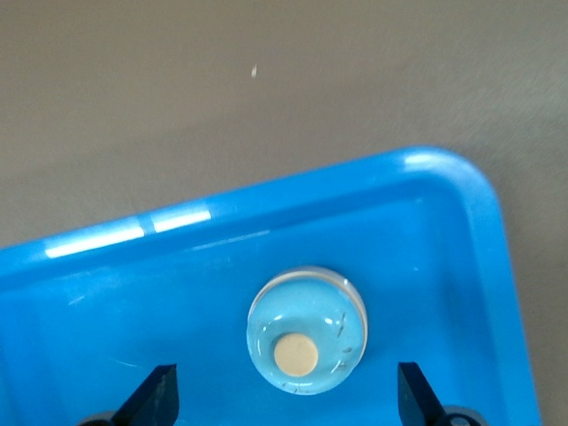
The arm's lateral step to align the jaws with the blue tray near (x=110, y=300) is 4 in left.
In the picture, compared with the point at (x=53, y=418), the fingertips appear higher.
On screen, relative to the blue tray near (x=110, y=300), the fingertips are lower.
